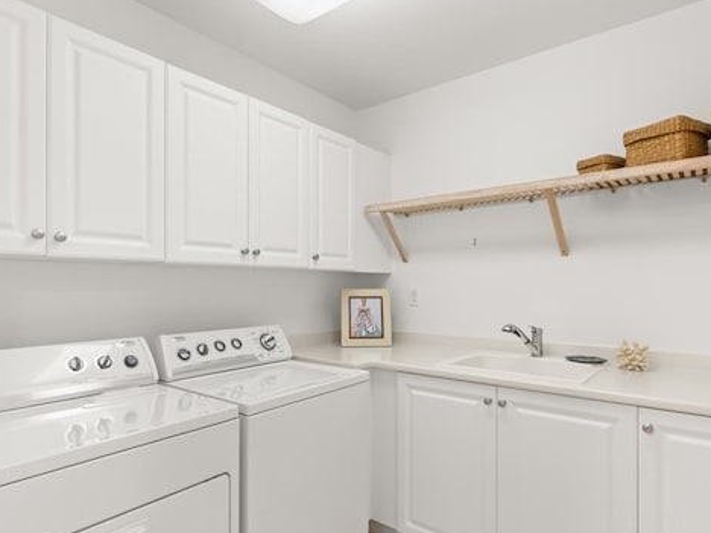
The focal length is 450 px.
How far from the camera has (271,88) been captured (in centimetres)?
260

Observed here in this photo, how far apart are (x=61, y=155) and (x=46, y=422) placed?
2.68ft

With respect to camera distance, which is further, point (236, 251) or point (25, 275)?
point (236, 251)

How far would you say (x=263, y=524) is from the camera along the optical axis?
1485 millimetres

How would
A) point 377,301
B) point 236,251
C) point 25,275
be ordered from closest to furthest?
point 25,275 → point 236,251 → point 377,301

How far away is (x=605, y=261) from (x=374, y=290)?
50.2 inches

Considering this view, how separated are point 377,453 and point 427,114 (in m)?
2.00

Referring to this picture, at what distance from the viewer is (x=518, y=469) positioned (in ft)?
5.71

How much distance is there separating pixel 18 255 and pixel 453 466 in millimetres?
1777

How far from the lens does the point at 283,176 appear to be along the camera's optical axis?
7.28ft

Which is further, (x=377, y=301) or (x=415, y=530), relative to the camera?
(x=377, y=301)

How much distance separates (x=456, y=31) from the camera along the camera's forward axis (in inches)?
86.8

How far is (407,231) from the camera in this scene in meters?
2.90

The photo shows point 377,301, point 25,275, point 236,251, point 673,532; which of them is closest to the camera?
point 673,532

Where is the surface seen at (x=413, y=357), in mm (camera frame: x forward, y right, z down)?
(2267, 299, 464)

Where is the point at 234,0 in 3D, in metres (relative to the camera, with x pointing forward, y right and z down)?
(2.00, -0.51, -1.13)

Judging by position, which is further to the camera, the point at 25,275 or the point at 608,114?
the point at 608,114

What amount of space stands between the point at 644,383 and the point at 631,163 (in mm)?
896

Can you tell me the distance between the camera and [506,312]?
243cm

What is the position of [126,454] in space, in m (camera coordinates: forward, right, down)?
(1.18, -0.59, 0.49)

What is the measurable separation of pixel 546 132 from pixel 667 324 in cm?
110

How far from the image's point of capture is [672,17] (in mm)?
1996

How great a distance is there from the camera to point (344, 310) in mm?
2731
